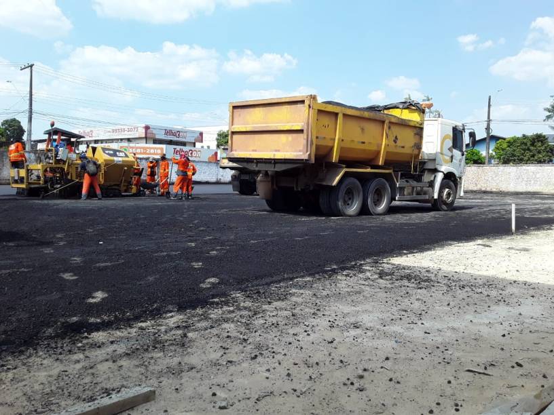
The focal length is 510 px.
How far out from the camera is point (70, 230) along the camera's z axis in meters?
8.65

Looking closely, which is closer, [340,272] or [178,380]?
[178,380]

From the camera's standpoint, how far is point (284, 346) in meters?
3.49

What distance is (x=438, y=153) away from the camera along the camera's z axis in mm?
14363

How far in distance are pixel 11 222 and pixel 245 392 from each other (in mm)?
8380

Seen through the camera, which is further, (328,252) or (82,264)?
(328,252)

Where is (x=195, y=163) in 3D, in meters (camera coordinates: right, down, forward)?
(-5.63, -3.08, 35.18)

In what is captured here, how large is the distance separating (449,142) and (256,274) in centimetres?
1082

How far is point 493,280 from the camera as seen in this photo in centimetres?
572

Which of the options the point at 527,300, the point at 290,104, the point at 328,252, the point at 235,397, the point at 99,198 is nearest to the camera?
the point at 235,397

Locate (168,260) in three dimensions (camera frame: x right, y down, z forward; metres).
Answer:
(-1.33, 0.65, 6.23)

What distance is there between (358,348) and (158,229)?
6.25m

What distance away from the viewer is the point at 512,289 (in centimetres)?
534

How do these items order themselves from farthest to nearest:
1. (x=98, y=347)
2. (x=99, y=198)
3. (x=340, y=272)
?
(x=99, y=198)
(x=340, y=272)
(x=98, y=347)

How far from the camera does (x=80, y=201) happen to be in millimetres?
14894

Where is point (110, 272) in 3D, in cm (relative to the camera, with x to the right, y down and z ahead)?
(-180, 70, 547)

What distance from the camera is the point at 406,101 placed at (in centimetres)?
1388

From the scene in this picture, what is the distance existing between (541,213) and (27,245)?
13.9 m

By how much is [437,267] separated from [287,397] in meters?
4.06

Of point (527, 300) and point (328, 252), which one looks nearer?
point (527, 300)

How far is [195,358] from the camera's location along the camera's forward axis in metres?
3.24

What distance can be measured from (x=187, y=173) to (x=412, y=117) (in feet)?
24.8

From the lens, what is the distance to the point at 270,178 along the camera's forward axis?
12367 millimetres
